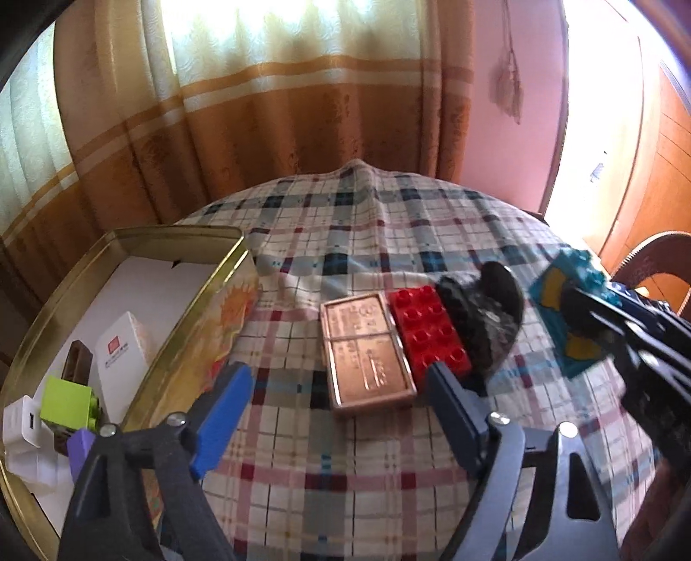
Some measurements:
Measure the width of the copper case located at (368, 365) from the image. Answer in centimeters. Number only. 4.2
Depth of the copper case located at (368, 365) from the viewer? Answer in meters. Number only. 0.133
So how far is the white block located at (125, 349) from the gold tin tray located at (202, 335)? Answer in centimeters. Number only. 5.8
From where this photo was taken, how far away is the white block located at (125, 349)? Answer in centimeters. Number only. 12.1
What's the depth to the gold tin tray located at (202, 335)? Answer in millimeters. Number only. 129
